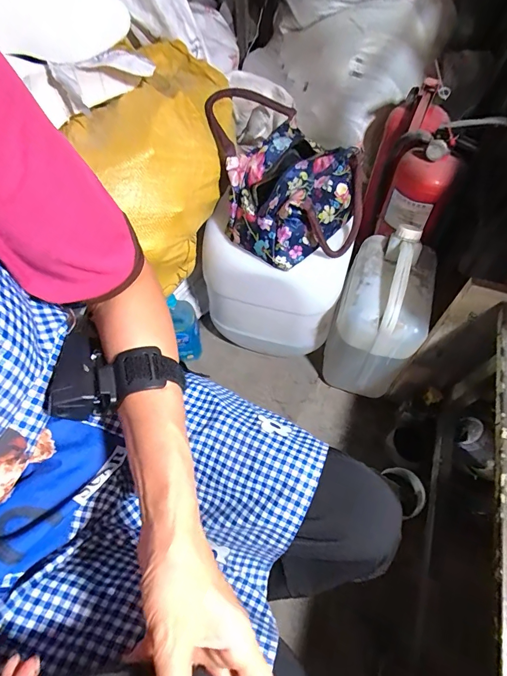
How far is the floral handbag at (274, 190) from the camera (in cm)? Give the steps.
Edges: (284, 105), (284, 271)
True size ≈ 29.2 cm
Size in pixels = 271 − 105 = 166 px
Focal length ≈ 380 px
Distance from the camera = focal length × true size / size in pixels = 380 × 29.2 / 166 = 66.8 cm
